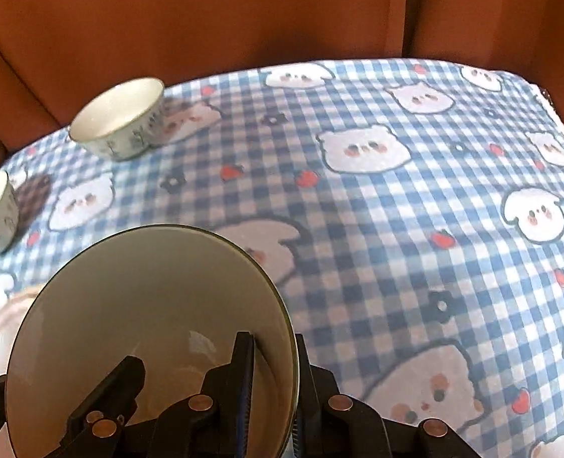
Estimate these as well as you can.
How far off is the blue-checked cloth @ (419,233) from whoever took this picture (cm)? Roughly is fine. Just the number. 26
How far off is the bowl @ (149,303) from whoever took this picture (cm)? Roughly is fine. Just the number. 12
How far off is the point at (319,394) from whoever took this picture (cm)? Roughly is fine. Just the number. 8
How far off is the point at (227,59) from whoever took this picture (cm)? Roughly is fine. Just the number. 41
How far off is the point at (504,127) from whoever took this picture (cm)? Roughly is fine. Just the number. 35
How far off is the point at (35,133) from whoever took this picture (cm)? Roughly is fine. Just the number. 40
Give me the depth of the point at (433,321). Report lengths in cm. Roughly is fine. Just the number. 21
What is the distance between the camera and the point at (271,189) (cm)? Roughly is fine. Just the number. 29
